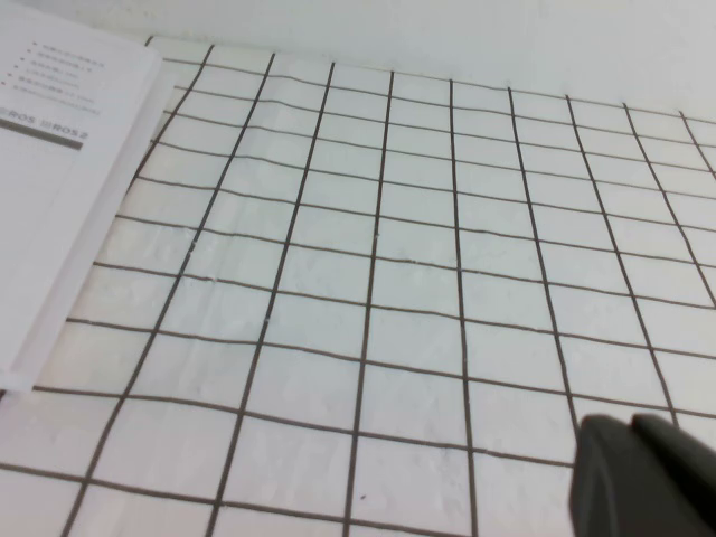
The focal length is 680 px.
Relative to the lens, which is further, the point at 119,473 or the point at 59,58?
the point at 59,58

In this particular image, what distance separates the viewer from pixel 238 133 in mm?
451

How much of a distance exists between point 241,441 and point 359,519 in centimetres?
5.7

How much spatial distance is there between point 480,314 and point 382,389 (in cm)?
7.8

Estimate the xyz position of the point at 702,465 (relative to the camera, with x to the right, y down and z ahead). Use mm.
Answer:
(48, 26, 95)

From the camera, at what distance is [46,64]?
1.402 feet

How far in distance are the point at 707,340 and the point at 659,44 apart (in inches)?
10.93

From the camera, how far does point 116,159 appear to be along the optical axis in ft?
1.273

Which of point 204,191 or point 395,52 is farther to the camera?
point 395,52

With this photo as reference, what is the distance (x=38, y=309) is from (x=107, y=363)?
3.8 cm

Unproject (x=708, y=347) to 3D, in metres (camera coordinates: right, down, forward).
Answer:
(0.185, 0.034, 0.358)

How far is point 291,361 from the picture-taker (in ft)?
1.015

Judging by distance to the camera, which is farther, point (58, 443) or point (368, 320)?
point (368, 320)

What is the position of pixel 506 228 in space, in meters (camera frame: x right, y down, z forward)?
(0.092, -0.033, 0.414)

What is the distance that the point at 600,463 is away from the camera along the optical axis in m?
0.102

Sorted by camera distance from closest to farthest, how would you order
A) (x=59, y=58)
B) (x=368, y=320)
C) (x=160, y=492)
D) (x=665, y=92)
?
(x=160, y=492)
(x=368, y=320)
(x=59, y=58)
(x=665, y=92)

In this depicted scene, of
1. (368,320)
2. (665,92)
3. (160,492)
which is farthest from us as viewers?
(665,92)

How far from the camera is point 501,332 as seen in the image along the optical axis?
344 mm

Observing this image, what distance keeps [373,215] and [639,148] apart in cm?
24.1

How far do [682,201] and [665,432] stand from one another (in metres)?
0.409

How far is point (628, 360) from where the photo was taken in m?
0.342

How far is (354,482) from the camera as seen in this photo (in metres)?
0.268

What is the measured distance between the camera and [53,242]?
0.326 m
